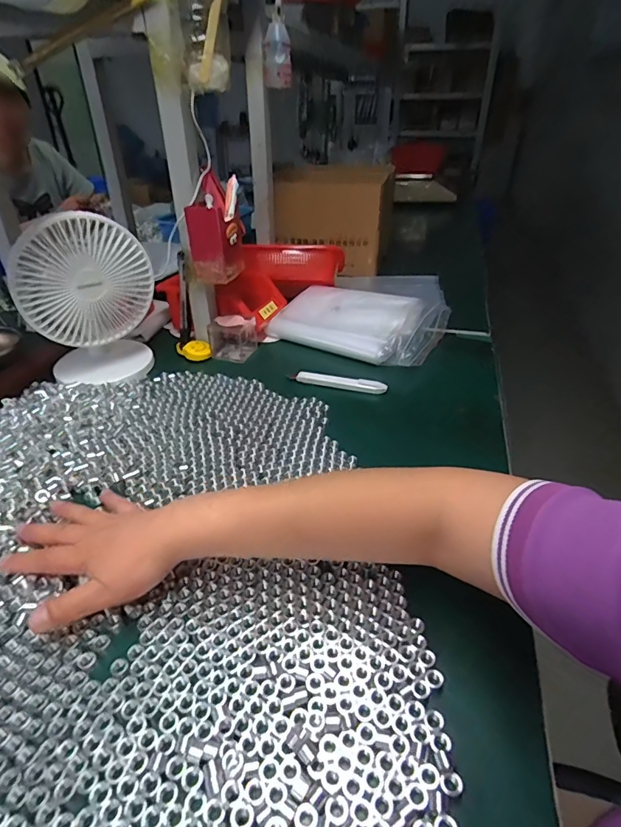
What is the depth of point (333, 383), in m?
0.619
